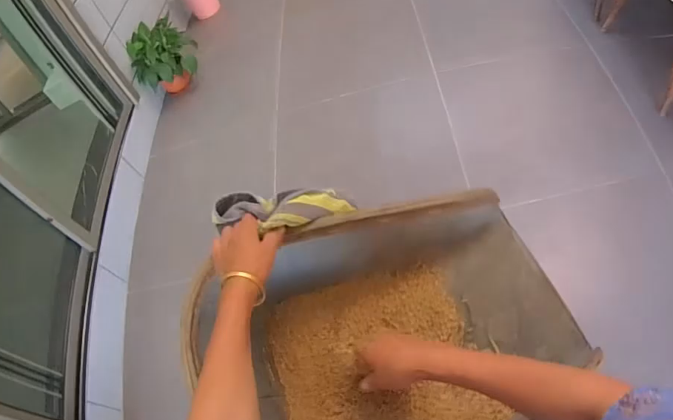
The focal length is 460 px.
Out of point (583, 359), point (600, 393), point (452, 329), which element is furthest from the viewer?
point (452, 329)

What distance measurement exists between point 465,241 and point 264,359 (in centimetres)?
36.0

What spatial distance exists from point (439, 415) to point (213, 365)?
330mm

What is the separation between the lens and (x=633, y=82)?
1702 millimetres

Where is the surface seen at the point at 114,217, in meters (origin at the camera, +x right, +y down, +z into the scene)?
(-1.060, 0.035, 1.988)

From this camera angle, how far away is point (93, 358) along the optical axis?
1.614 metres

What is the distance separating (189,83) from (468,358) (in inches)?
99.76

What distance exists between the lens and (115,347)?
1743 millimetres

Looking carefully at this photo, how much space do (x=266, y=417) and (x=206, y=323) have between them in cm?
16.7

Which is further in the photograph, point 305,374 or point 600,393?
point 305,374

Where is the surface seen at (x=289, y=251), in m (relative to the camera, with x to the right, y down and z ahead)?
(-0.073, 0.064, 0.703)

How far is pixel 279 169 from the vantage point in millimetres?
2048

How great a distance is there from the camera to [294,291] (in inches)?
29.22

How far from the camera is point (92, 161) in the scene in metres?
2.146

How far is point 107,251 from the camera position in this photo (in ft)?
6.136

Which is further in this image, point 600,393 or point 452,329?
point 452,329

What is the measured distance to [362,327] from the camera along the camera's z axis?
700 millimetres

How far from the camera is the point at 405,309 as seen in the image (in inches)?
27.09

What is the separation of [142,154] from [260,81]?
75.7 centimetres

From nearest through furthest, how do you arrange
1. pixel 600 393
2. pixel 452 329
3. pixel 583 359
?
pixel 600 393, pixel 583 359, pixel 452 329

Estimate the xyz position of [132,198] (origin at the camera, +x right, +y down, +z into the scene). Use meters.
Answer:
(-1.032, -0.056, 2.137)

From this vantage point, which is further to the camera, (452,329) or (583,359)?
(452,329)

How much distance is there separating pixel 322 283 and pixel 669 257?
4.401ft
